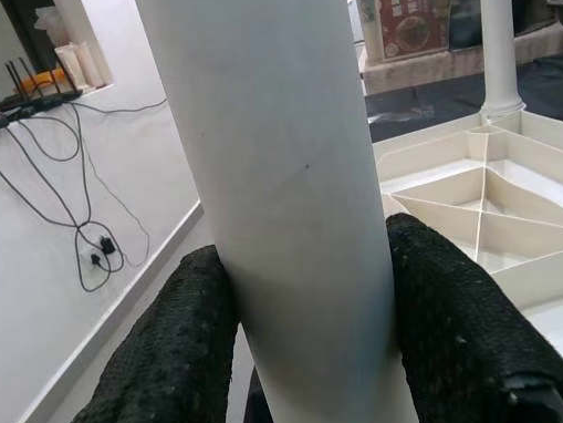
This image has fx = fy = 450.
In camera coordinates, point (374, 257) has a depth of 78 millimetres.
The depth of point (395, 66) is 1210 millimetres.
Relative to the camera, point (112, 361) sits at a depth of 64 millimetres.
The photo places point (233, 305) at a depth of 86 millimetres.
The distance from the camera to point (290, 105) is 67 millimetres.
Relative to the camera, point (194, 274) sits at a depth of 82 millimetres.
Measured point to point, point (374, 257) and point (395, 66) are 1233 millimetres apart.
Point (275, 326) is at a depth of 82 millimetres.
